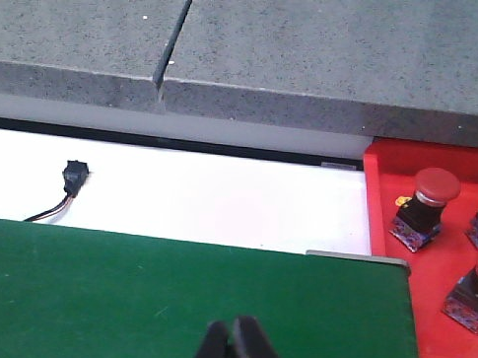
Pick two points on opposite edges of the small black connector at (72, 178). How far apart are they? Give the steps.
Real size ≈ 3.5 cm
Opposite edges: (66, 192), (81, 162)
Size in pixels = √((81 − 66)² + (192 − 162)²) = 34 px
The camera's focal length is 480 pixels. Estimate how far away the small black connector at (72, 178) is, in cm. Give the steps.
Depth = focal length × real size / size in pixels = 480 × 3.5 / 34 = 49.4 cm
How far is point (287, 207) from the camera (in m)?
0.492
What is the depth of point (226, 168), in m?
0.525
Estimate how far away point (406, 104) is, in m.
0.451
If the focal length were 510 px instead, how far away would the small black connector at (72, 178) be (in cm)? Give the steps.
Depth = focal length × real size / size in pixels = 510 × 3.5 / 34 = 52.5 cm
